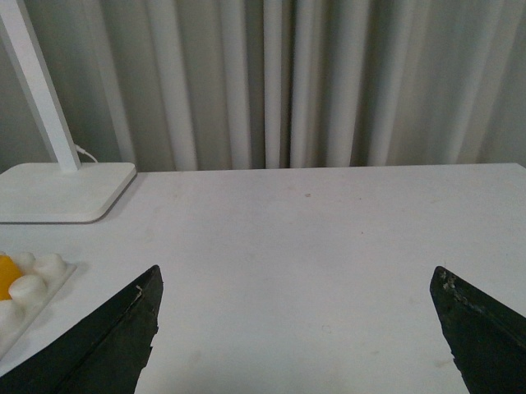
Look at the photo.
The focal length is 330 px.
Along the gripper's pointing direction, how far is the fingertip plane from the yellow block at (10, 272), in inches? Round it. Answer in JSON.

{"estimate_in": 6}

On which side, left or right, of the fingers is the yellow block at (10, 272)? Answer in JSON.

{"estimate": "left"}

